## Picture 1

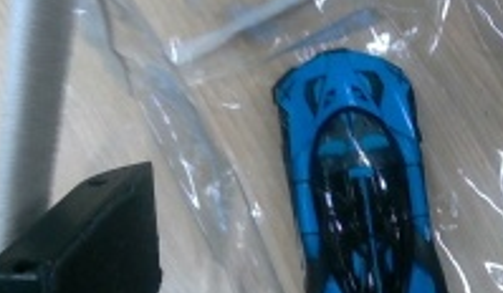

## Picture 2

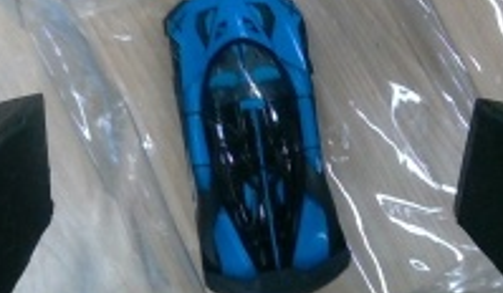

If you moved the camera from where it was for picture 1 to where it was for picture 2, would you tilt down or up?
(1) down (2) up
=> 1
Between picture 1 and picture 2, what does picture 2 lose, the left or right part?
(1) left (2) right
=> 1
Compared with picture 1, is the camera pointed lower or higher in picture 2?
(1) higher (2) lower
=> 2
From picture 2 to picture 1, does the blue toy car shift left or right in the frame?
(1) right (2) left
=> 1
